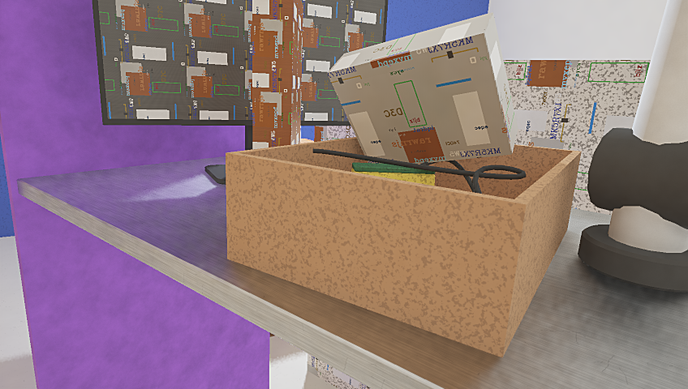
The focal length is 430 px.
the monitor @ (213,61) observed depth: 84.1cm
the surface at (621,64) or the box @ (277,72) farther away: the surface at (621,64)
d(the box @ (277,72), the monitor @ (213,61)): 32.1cm
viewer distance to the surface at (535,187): 35.2cm
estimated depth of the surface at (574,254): 54.9cm
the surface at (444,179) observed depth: 73.3cm
